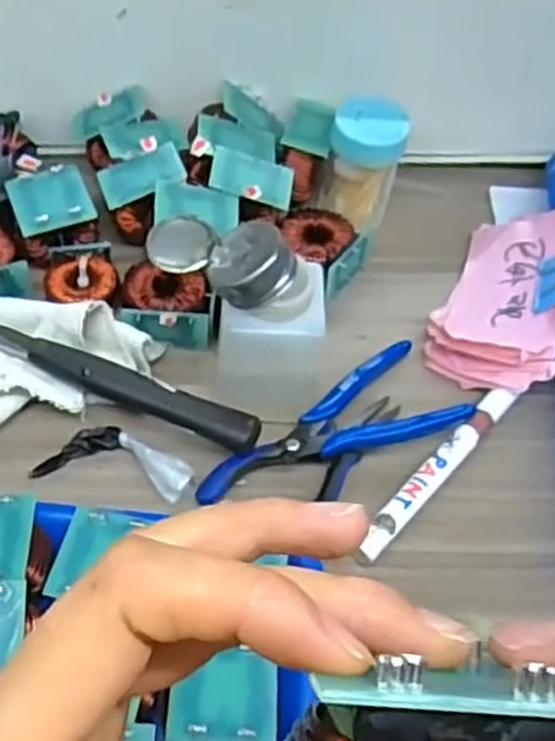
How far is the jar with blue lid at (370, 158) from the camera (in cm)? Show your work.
Endpoints: (394, 103), (356, 233)
True size ≈ 8.7 cm
Size in the image = √((394 - 356)² + (233 - 103)²) = 135 px
Focal length ≈ 820 px
Distance = focal length × true size / size in the image = 820 × 8.7 / 135 = 52.8 cm
